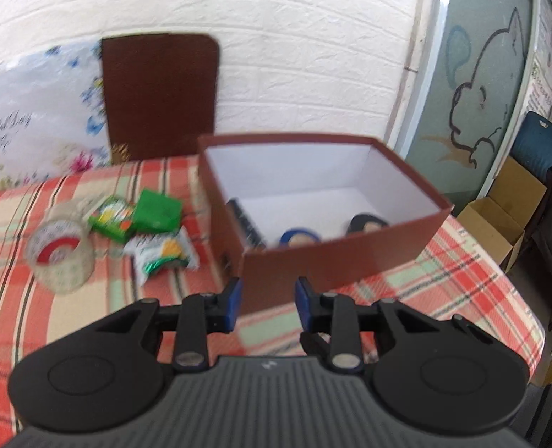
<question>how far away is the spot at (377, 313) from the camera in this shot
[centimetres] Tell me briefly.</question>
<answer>The estimated depth of the spot at (377, 313) from the camera is 8.9 centimetres.</answer>
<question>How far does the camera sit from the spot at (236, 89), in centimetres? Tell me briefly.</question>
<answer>The distance from the camera to the spot at (236, 89) is 46.1 centimetres.</answer>
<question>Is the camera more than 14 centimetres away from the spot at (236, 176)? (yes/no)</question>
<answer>yes</answer>
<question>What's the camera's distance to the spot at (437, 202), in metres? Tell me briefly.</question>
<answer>The depth of the spot at (437, 202) is 0.310 metres.</answer>
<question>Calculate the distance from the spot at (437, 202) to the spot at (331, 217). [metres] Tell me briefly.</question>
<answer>Measured point to point, the spot at (437, 202) and the spot at (331, 217) are 0.159 metres apart.</answer>
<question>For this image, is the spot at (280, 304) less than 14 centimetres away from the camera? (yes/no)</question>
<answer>no</answer>
